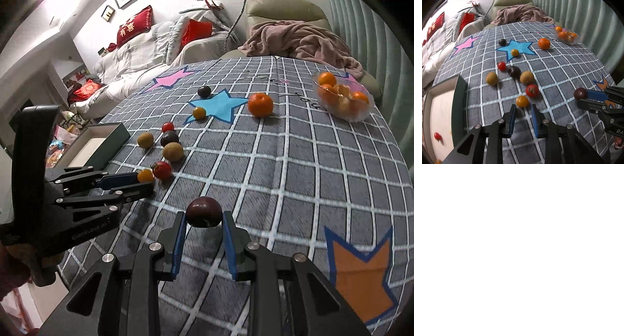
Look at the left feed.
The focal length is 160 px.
the dark purple plum at pixel (203, 212) observed depth - 11.4 centimeters.
camera-to-pixel (198, 70) distance - 46.0 centimeters.
depth at the tangerine at pixel (260, 104) - 19.8 centimeters.
